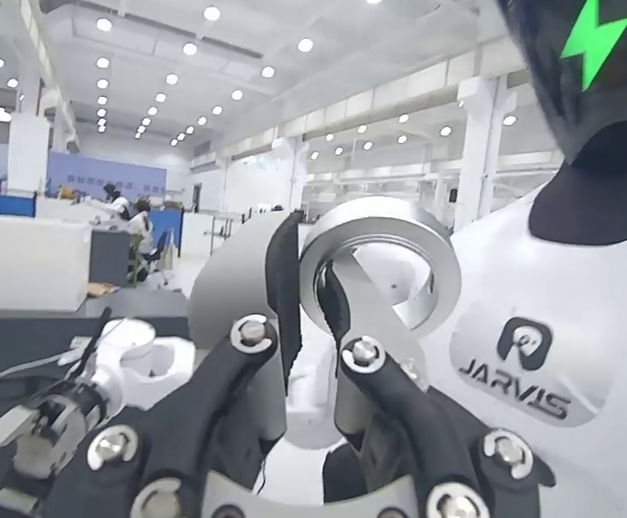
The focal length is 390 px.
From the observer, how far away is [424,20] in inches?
211.83

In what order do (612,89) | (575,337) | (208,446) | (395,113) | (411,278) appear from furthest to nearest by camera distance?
(395,113) > (411,278) > (612,89) > (575,337) > (208,446)

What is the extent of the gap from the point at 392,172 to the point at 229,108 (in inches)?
135.70

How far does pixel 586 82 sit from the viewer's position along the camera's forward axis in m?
0.271

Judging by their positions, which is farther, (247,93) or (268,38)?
(247,93)

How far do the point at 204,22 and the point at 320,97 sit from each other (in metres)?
2.461

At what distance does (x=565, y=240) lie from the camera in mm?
268

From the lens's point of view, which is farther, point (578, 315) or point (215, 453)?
point (578, 315)

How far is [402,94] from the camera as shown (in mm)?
6697

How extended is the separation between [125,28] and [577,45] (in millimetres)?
8035

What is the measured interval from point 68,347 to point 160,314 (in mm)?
245

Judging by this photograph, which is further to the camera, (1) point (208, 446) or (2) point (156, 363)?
(2) point (156, 363)

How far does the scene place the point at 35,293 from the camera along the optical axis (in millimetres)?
1031

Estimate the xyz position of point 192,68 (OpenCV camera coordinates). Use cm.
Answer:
(-227.0, -355.6, 716.7)

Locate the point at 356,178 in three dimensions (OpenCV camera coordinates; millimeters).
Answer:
(833, -1536, 7499)

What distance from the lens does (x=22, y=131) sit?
6.137 metres

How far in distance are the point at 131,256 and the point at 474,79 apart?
5.095m

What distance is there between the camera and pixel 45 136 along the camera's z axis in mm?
6412

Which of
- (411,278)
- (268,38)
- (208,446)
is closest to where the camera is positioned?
(208,446)

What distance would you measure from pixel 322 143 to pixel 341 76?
4.344 ft

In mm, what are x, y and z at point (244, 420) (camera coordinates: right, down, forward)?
(-15, 35, 86)

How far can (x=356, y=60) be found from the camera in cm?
649.4

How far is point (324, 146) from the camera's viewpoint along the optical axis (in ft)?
25.665
